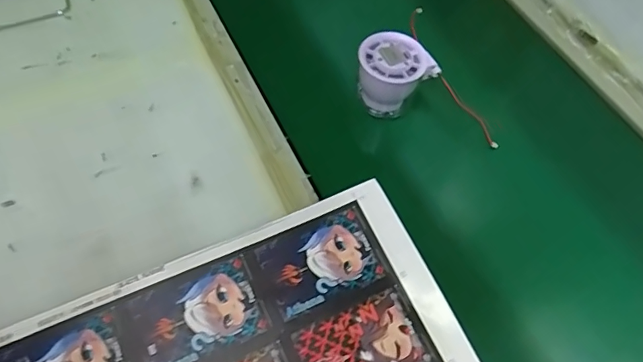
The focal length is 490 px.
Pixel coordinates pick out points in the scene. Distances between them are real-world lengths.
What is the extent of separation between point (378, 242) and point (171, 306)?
155mm

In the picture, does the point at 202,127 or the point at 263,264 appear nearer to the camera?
the point at 263,264

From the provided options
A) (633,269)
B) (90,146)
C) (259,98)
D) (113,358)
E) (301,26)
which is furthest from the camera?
(301,26)

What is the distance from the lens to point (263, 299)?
34.1 centimetres

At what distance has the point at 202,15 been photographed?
1.684 feet

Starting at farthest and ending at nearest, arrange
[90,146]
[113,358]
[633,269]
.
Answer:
[633,269]
[90,146]
[113,358]

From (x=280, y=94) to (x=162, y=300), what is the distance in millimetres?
1199

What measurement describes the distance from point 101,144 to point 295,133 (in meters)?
1.277

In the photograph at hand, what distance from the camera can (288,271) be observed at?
351 mm

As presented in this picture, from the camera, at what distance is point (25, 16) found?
1.570 ft

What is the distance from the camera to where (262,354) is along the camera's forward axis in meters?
0.324

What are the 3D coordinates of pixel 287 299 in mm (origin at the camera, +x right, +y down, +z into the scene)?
(-24, 83, 341)

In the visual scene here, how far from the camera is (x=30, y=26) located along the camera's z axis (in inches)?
18.92

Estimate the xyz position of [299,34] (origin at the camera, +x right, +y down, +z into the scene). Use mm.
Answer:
(-61, -406, 1349)

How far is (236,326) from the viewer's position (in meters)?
0.331

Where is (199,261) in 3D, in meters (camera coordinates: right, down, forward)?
(-0.088, 0.058, 0.350)

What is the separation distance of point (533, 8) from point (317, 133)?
1.114 metres

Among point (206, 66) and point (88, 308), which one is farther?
point (206, 66)

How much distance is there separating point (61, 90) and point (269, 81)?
3.325 feet

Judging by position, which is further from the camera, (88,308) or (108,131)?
(108,131)

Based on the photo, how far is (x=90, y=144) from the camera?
393mm

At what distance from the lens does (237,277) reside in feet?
1.136

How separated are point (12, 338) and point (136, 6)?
0.343 meters
